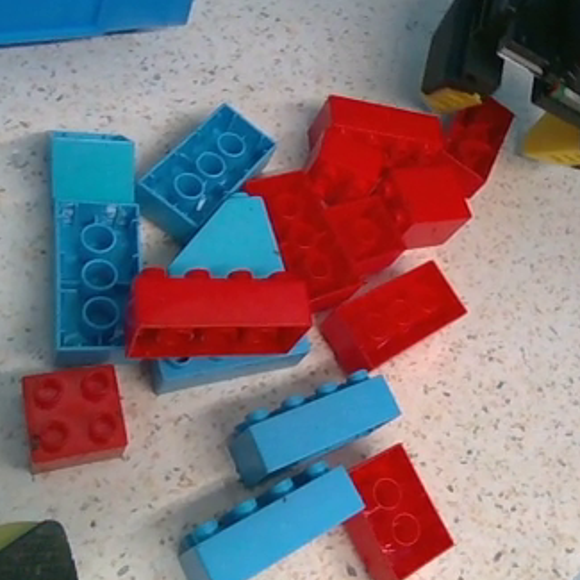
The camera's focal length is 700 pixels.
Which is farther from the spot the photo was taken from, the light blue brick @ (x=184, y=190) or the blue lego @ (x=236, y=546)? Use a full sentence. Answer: As for the light blue brick @ (x=184, y=190) and the blue lego @ (x=236, y=546), the farther away is the light blue brick.
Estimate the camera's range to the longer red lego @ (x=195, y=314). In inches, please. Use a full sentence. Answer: In camera coordinates, the longer red lego @ (x=195, y=314) has a depth of 9.5 in.
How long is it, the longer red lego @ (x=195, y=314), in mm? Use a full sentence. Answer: End to end, the longer red lego @ (x=195, y=314) spans about 64 mm.
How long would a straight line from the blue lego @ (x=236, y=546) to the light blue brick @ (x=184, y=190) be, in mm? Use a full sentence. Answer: The real-world distance between the blue lego @ (x=236, y=546) and the light blue brick @ (x=184, y=190) is approximately 156 mm.
